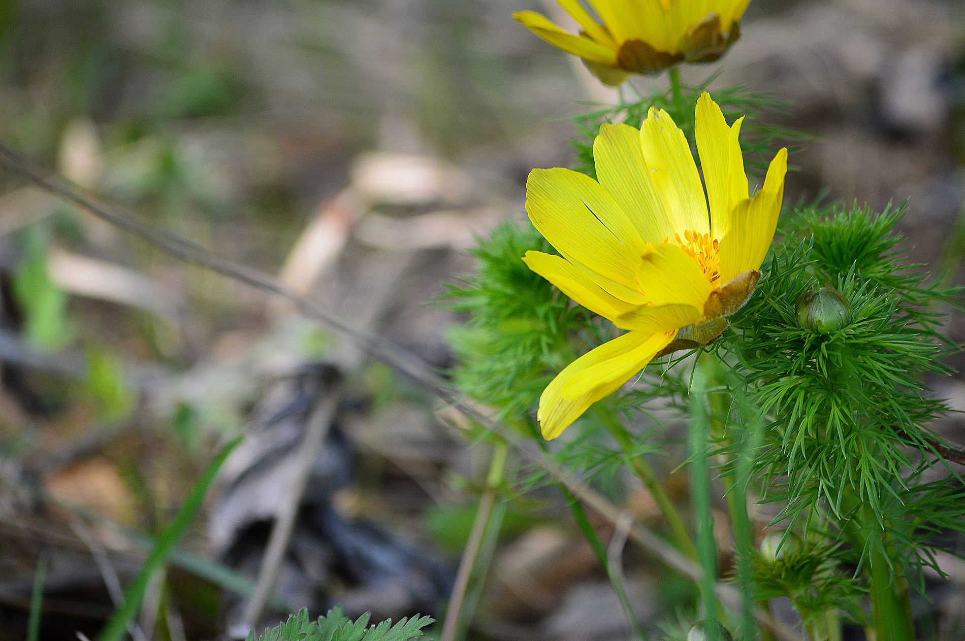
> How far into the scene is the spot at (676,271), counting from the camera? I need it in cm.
14.5 cm
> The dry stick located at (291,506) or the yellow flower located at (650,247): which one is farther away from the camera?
the dry stick
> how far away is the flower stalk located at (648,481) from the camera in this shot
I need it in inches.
7.4 in
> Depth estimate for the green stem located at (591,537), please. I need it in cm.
18.8 cm
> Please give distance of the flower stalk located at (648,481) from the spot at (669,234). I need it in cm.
4.7 cm
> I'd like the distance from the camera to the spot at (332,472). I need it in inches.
10.6 in
